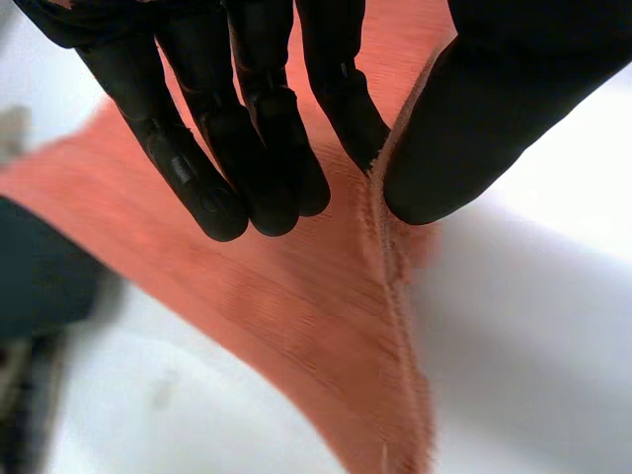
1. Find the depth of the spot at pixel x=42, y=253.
Around 26 centimetres.
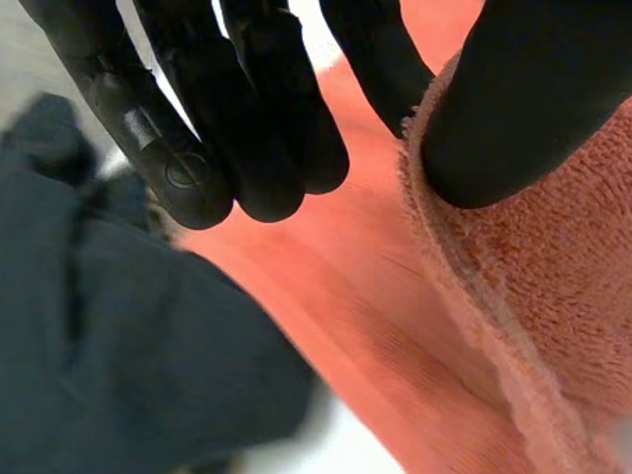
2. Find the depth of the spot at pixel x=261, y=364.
Around 26 centimetres.
